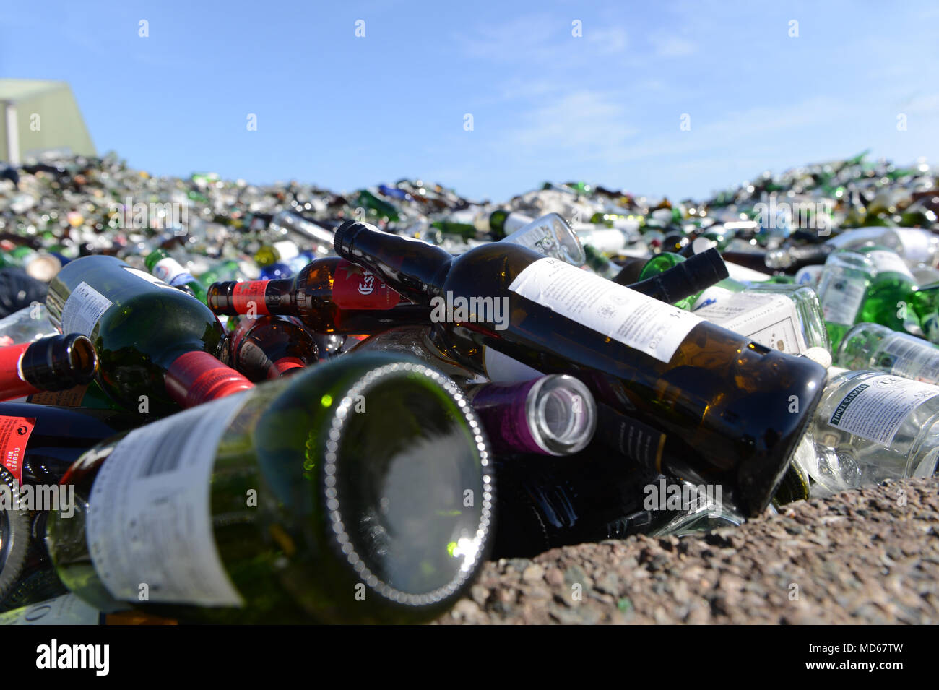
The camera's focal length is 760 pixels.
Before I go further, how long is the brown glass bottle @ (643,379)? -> 24.1 cm.
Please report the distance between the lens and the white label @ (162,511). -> 25.2 cm.
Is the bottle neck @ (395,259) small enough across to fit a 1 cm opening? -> No.
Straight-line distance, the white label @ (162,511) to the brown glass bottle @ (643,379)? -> 22.1 cm.
